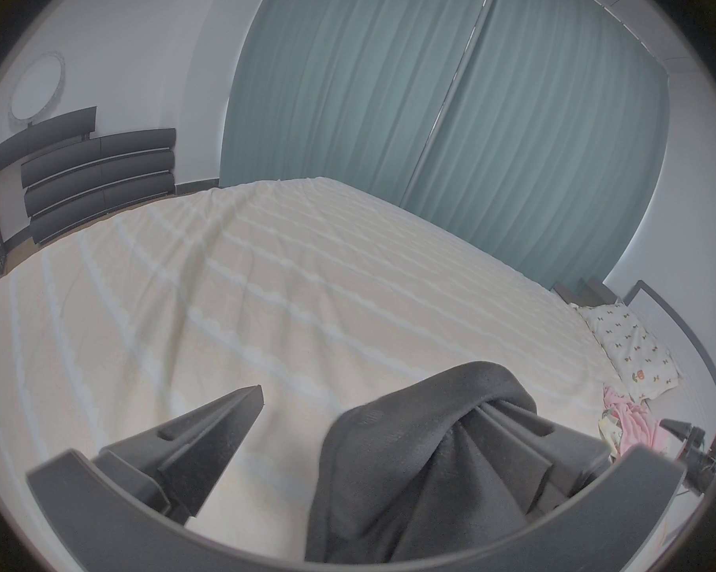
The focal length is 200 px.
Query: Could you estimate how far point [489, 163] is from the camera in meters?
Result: Estimated at 0.986 m.
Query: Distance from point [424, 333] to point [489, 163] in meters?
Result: I get 1.272 m.
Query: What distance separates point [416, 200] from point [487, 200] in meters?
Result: Approximately 0.457 m.
